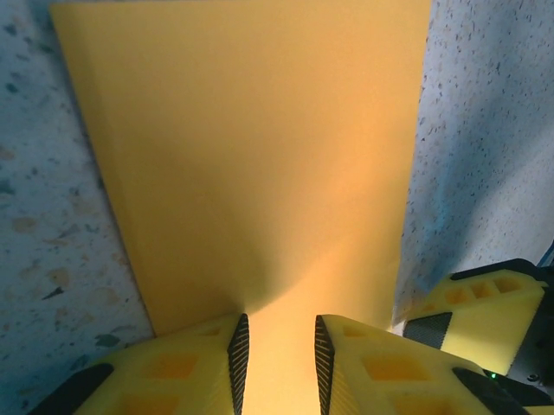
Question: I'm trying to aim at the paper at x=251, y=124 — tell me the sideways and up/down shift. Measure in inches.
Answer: left by 0.3, up by 2.2

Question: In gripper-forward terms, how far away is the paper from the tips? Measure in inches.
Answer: 0.3

